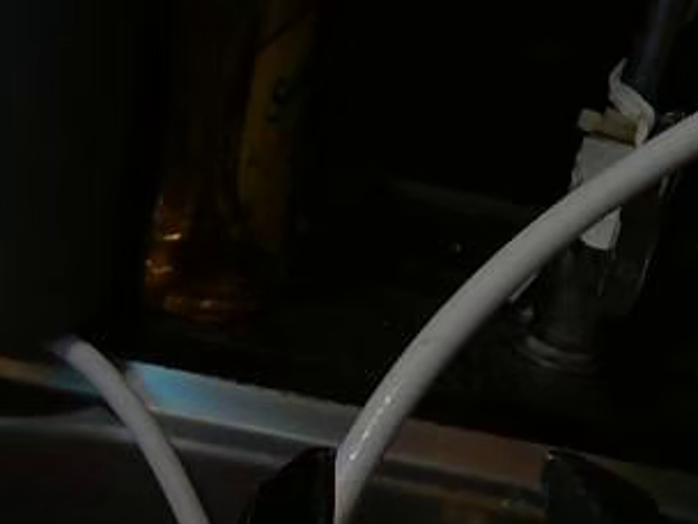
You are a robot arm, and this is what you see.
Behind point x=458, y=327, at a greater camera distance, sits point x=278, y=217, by 15.1 cm.
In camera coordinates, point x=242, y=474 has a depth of 36.4 cm.
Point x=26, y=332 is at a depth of 34.4 cm.
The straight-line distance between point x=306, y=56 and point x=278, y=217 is 6.9 cm.
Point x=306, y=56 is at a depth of 37.6 cm.
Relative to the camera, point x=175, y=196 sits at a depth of 37.6 cm.
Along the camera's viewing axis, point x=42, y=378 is 36.4 cm out.
